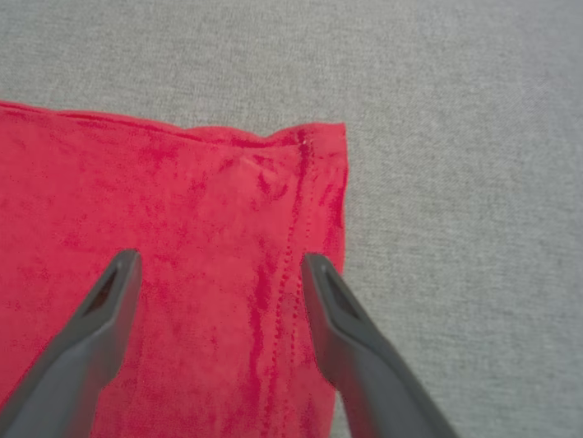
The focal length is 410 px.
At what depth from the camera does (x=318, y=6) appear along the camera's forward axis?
0.745ft

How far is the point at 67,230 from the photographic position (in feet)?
0.41

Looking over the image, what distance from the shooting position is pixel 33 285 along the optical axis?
11.3cm

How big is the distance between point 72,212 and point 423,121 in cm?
14.7

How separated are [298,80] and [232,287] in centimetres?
10.6

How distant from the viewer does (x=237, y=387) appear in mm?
112

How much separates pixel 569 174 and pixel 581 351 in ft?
0.25

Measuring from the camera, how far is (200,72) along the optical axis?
0.18 meters

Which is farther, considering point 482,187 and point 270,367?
point 482,187

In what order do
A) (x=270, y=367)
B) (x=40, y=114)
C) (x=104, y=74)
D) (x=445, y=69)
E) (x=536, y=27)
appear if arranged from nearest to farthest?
(x=270, y=367) → (x=40, y=114) → (x=104, y=74) → (x=445, y=69) → (x=536, y=27)

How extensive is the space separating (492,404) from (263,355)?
0.07 metres

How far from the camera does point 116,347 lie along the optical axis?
7.9cm

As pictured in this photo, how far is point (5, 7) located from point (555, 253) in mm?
269

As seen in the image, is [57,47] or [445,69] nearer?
[57,47]

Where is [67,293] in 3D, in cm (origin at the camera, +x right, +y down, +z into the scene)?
(-6.9, 2.3, 11.4)

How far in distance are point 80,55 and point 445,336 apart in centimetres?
18.5

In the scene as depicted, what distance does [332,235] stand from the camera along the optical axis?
0.14m

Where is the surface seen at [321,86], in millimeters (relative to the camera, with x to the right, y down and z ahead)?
(13, -59, 187)

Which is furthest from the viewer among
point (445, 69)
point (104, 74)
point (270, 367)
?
point (445, 69)

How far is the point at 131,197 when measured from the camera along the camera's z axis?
13.5cm

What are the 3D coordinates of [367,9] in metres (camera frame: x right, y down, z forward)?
(0.040, -0.114, 0.232)

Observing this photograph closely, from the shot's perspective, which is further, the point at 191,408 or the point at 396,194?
the point at 396,194

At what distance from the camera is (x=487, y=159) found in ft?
0.60
